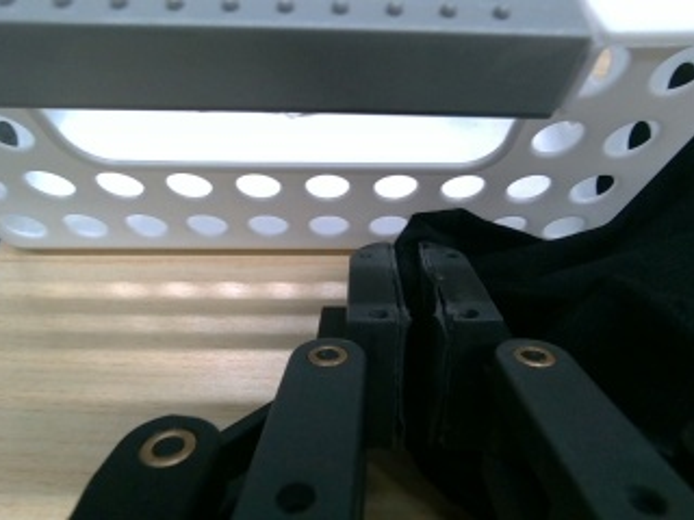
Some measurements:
In this photo, does the white perforated basket at (263, 202) lie less than 2 inches from the point the shot was taken from? No.
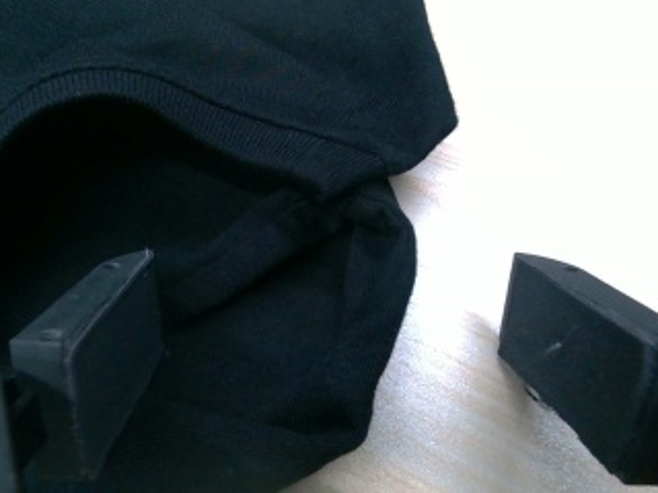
In this photo, does the surface at (132, 190) lie less than 9 inches from the point the shot was taken from? Yes.
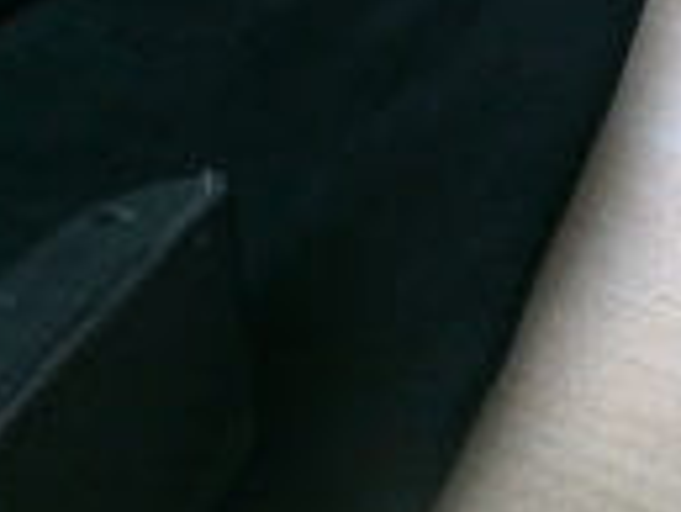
In this photo, does the surface at (171, 292) lie less than 8 inches from the point the shot was taken from? Yes.
